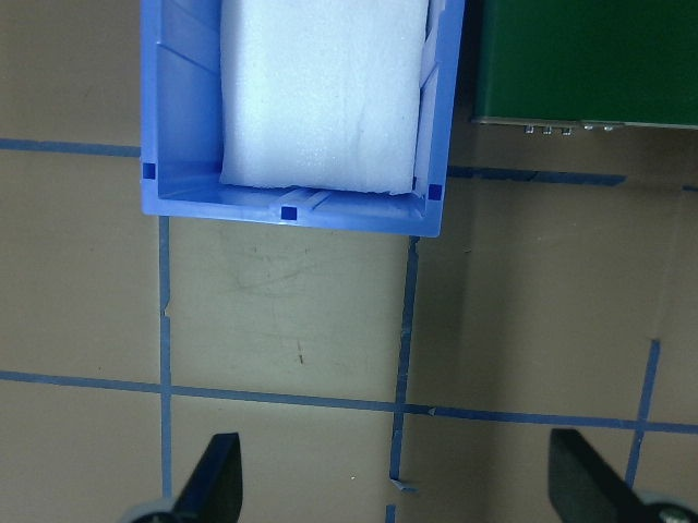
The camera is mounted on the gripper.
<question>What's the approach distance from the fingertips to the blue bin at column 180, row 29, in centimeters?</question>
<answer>20.8 centimeters more.</answer>
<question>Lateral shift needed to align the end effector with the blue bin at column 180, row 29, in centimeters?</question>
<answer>Estimate: 13.1 centimeters to the left.</answer>
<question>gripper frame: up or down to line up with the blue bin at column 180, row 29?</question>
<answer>Move up.</answer>
